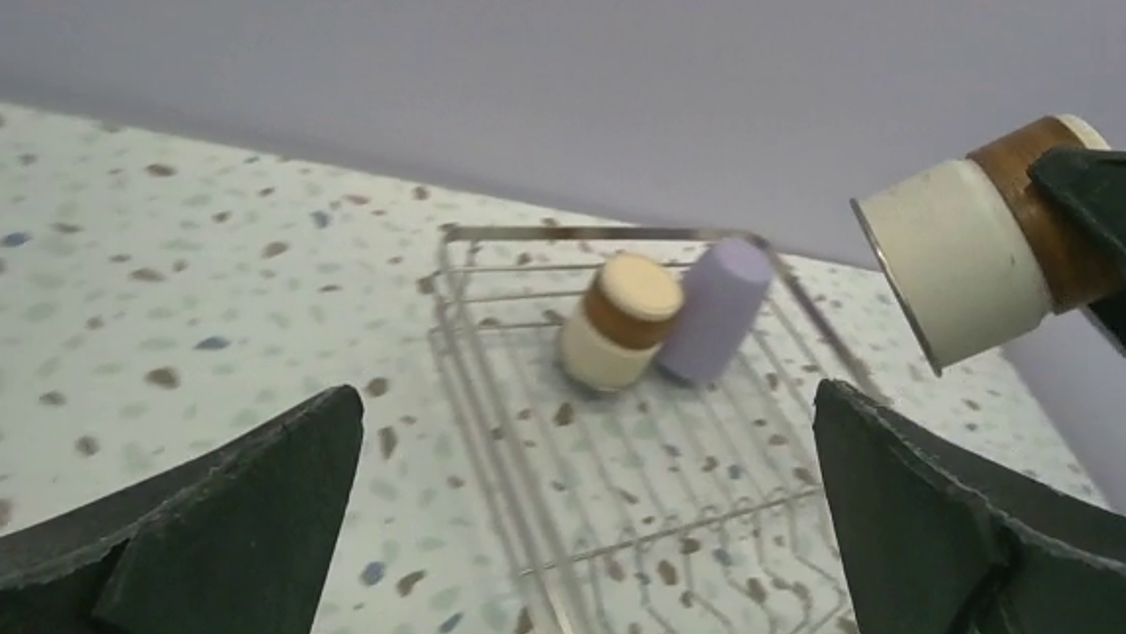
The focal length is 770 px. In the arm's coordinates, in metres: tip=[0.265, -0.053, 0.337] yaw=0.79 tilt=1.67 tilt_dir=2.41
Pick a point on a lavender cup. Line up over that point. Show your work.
Lavender cup: pixel (726, 283)
Going straight down, the gripper lands: below the picture
Error right in the picture: about 0.186 m
Error up in the picture: about 0.335 m
Picture right, in the arm's axes = (cos(yaw), sin(yaw)) = (cos(0.79), sin(0.79)) = (0.704, 0.710)
Picture up, in the arm's axes = (-sin(yaw), cos(yaw)) = (-0.710, 0.704)
Move = error right * picture right + error up * picture up = 0.186 * (0.704, 0.710) + 0.335 * (-0.710, 0.704) = (-0.107, 0.368) m
New position = tip + move = (0.265, -0.053) + (-0.107, 0.368) = (0.158, 0.315) m
Length of the move = sqrt((-0.107)^2 + 0.368^2) = 0.383 m
Lined up to begin with (within 0.02 m)? 0.383 >= 0.02, so no
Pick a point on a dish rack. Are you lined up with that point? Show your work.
Dish rack: pixel (662, 513)
Going straight down, the gripper lands: below the picture
Error right in the picture: about 0.182 m
Error up in the picture: about 0.204 m
Picture right, in the arm's axes = (cos(yaw), sin(yaw)) = (cos(0.79), sin(0.79)) = (0.704, 0.710)
Picture up, in the arm's axes = (-sin(yaw), cos(yaw)) = (-0.710, 0.704)
Move = error right * picture right + error up * picture up = 0.182 * (0.704, 0.710) + 0.204 * (-0.710, 0.704) = (-0.017, 0.273) m
New position = tip + move = (0.265, -0.053) + (-0.017, 0.273) = (0.248, 0.220) m
Length of the move = sqrt((-0.017)^2 + 0.273^2) = 0.274 m
Lined up (within 0.02 m)? 0.274 >= 0.02, so no
